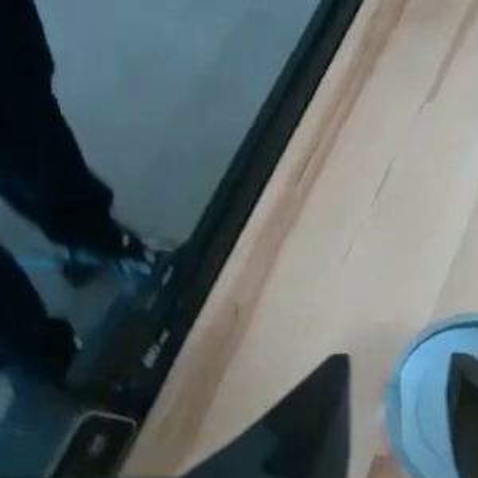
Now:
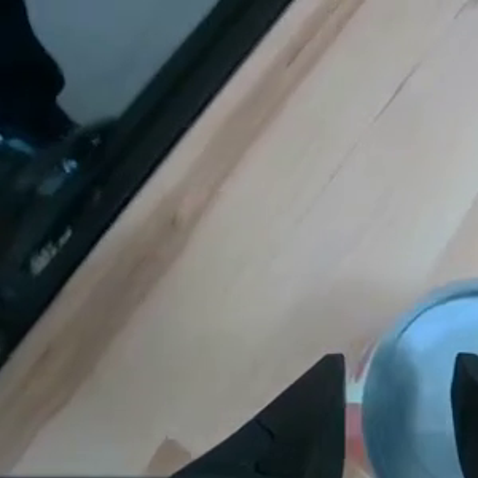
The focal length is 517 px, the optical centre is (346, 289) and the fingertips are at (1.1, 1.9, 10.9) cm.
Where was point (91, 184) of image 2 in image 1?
[175, 295]
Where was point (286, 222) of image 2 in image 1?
[318, 291]
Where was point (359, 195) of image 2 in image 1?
[369, 260]
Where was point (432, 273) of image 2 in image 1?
[435, 309]
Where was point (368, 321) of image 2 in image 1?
[390, 353]
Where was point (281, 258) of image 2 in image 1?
[319, 318]
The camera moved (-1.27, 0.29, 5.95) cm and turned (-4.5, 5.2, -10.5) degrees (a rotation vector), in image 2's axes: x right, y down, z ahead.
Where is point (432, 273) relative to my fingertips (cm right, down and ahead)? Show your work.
In image 1: (435, 309)
Lens distortion: small
Without the rotation = (435, 309) rotated by (4.5, -5.2, 10.5) degrees = (386, 280)
Disparity in x = 386 - 432 = -46 px
Pixels from centre = 386 - 346 = 40 px
Depth = (focal length * move right - pixels from centre * move ahead) / disparity = (517 * (-1.27) - 40 * 5.95) / (-46) = (-656.59 - 238) / (-46) = -894.59 / (-46) = 19.4 cm
Right of the camera = (x - centre x) * depth / focal length = (432 - 346) * 19.4 / 517 = 3.2 cm
Down from the camera = (y - centre y) * depth / focal length = (273 - 289) * 19.4 / 517 = -0.6 cm
Offset = (right, down, depth) - fingertips = (3.2, -0.6, 19.4) - (1.1, 1.9, 10.9) = (2.1, -2.5, 8.5) cm
Would the fingertips close on that exact spot? no
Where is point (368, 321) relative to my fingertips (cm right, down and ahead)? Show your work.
In image 1: (390, 353)
Lens distortion: small
Without the rotation = (390, 353) rotated by (4.5, -5.2, 10.5) degrees = (334, 315)
Disparity in x = 334 - 368 = -34 px
Pixels from centre = 334 - 346 = -12 px
Depth = (focal length * move right - pixels from centre * move ahead) / disparity = (517 * (-1.27) - (-12) * 5.95) / (-34) = (-656.59 - (-71.4)) / (-34) = -585.19 / (-34) = 17.2 cm
Right of the camera = (x - centre x) * depth / focal length = (368 - 346) * 17.2 / 517 = 0.7 cm
Down from the camera = (y - centre y) * depth / focal length = (321 - 289) * 17.2 / 517 = 1.1 cm
Offset = (right, down, depth) - fingertips = (0.7, 1.1, 17.2) - (1.1, 1.9, 10.9) = (-0.4, -0.8, 6.3) cm
Would the fingertips close on that exact spot? no
